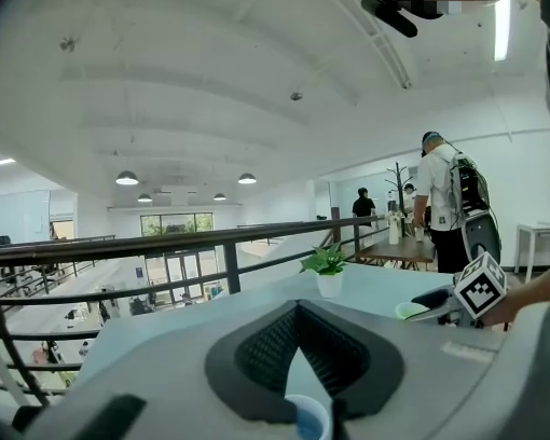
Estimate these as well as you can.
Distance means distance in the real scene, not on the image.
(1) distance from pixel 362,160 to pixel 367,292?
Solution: I get 3.3 meters.
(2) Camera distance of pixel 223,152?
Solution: Around 5.2 meters.
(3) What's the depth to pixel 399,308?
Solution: The camera is 0.3 meters from pixel 399,308.
